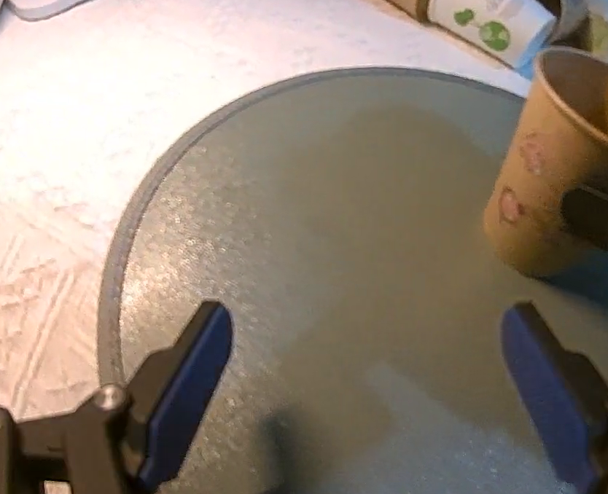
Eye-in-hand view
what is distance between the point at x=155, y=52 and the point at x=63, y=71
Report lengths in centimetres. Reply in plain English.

The point at x=155, y=52 and the point at x=63, y=71 are 6.2 cm apart.

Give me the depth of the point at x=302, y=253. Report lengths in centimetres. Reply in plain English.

Measured from the camera, the point at x=302, y=253 is 18.0 cm away.

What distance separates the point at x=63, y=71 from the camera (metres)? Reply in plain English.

Along the camera's viewing axis, the point at x=63, y=71 is 0.234 m out.

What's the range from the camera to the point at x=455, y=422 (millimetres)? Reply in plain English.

Seen from the camera, the point at x=455, y=422 lies at a depth of 143 mm.

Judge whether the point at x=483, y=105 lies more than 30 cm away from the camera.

no

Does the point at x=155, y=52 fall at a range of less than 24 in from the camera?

yes

